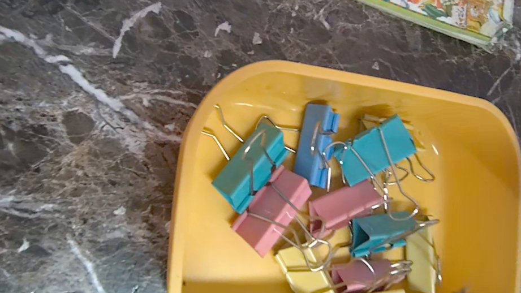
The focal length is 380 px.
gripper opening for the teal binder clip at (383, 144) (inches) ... 1.1
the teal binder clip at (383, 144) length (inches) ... 2.1
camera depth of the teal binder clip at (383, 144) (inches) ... 10.5
